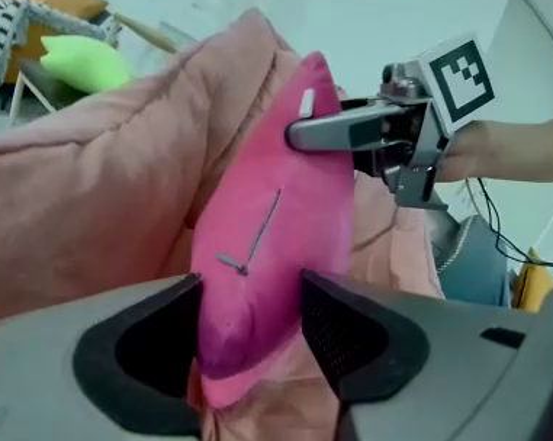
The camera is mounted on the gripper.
pixel 264,73 / the lime-green pillow at 83,64 distance: 477 mm
the lime-green pillow at 83,64 distance to camera: 332 mm
Euclidean pixel 116,283–pixel 176,39: 918 mm
Euclidean distance pixel 304,83 to pixel 292,67: 368 mm
